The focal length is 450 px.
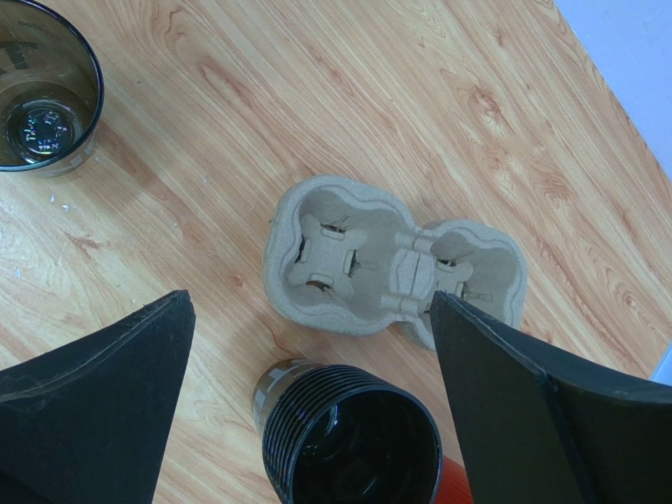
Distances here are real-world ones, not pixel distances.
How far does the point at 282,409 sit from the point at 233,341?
0.360ft

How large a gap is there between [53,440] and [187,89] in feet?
1.037

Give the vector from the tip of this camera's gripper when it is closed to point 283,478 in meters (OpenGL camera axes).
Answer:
(-0.018, -0.096, -0.073)

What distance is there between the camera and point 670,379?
57.6 cm

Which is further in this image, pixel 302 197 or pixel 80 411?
pixel 302 197

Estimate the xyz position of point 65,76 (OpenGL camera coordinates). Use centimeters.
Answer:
(-17.2, 11.2, -27.6)

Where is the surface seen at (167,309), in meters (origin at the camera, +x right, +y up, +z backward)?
(-0.047, -0.016, -0.123)

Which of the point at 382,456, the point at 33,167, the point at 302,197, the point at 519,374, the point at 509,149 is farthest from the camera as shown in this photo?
the point at 509,149

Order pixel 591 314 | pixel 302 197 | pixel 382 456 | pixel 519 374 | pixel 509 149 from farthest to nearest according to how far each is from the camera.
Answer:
pixel 591 314, pixel 509 149, pixel 302 197, pixel 382 456, pixel 519 374

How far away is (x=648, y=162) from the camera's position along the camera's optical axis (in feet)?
1.759

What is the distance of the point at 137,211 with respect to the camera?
320mm

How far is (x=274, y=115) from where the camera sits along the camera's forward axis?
1.191 feet

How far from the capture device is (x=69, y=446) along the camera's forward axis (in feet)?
0.243

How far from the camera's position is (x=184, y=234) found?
333 millimetres

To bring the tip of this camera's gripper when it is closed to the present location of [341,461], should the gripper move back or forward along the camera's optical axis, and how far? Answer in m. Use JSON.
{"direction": "forward", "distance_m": 0.142}

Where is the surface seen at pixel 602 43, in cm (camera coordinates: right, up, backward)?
(28.2, 22.1, -48.7)

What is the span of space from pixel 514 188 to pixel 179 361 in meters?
0.405

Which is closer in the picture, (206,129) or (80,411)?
(80,411)

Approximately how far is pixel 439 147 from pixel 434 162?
0.051ft

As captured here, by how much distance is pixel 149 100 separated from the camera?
1.069 feet

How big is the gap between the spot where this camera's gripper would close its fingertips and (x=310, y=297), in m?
0.171

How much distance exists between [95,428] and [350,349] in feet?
1.015

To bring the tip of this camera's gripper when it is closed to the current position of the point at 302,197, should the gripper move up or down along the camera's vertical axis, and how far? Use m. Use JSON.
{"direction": "up", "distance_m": 0.053}

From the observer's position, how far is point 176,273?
330 millimetres

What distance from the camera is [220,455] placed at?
1.110 feet

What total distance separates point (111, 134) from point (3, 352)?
165mm

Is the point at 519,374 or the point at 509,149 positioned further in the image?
the point at 509,149
